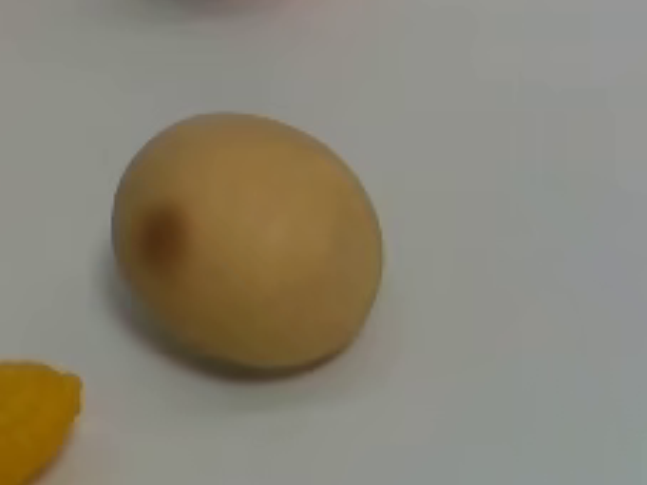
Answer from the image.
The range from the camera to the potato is 17.3 inches.
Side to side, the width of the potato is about 2.8 inches.
